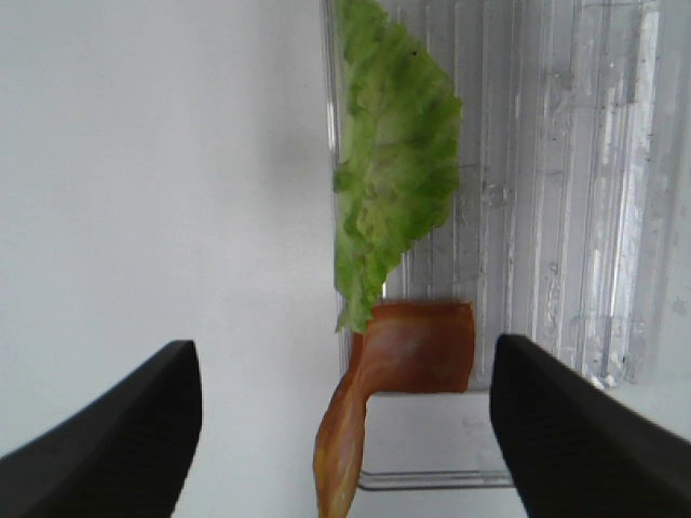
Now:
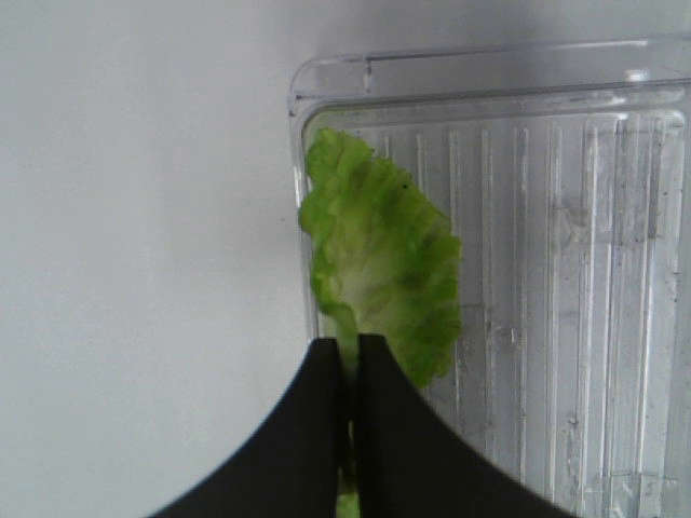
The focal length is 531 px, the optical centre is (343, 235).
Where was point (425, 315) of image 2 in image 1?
[429, 171]
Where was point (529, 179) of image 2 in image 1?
[524, 48]
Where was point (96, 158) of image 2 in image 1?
[140, 25]
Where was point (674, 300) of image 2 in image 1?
[647, 160]
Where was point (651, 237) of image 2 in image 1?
[630, 102]
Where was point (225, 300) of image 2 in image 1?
[254, 159]
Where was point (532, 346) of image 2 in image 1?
[521, 202]
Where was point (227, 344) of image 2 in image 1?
[255, 199]
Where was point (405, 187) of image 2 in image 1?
[414, 54]
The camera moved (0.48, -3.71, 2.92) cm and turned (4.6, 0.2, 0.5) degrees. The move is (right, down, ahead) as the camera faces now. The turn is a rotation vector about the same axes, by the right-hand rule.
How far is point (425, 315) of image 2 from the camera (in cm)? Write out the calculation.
Match in image 1: (429, 171)
Lens distortion: small
Corrected for the turn = (429, 171) rotated by (-4.6, -0.2, -0.5) degrees = (426, 213)
Disparity in y = 213 - 315 = -102 px
Pixels from centre = 213 - 235 = -22 px
Depth = (focal length * move down - pixels from centre * move ahead) / disparity = (531 * (-3.71) - (-22) * 2.92) / (-102) = (-1970.01 - (-64.24)) / (-102) = -1905.77 / (-102) = 18.7 cm
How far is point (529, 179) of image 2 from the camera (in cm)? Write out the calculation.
Match in image 1: (524, 48)
Lens distortion: small
Corrected for the turn = (524, 48) rotated by (-4.6, -0.2, -0.5) degrees = (516, 93)
Disparity in y = 93 - 179 = -86 px
Pixels from centre = 93 - 235 = -142 px
Depth = (focal length * move down - pixels from centre * move ahead) / disparity = (531 * (-3.71) - (-142) * 2.92) / (-86) = (-1970.01 - (-414.64)) / (-86) = -1555.37 / (-86) = 18.1 cm
